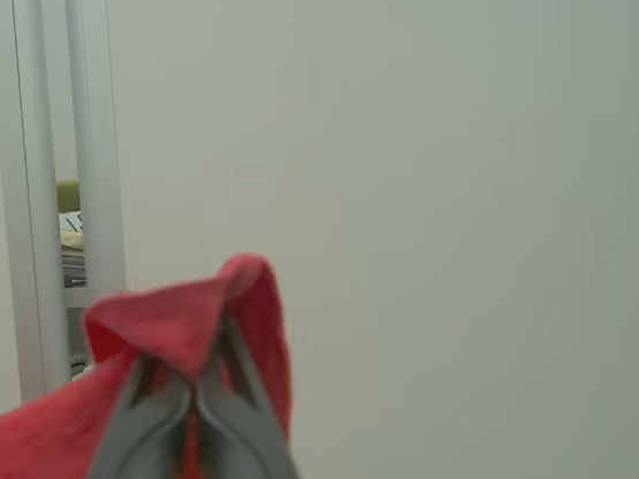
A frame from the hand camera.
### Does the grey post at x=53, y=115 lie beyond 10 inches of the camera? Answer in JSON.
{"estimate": true}

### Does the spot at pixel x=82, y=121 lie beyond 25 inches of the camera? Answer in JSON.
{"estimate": false}

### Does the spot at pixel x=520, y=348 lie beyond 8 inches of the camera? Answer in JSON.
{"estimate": true}

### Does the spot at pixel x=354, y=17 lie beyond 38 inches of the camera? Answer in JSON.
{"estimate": false}

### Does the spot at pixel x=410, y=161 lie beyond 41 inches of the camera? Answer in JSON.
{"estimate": false}

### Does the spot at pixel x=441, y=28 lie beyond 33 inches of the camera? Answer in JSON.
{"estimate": false}

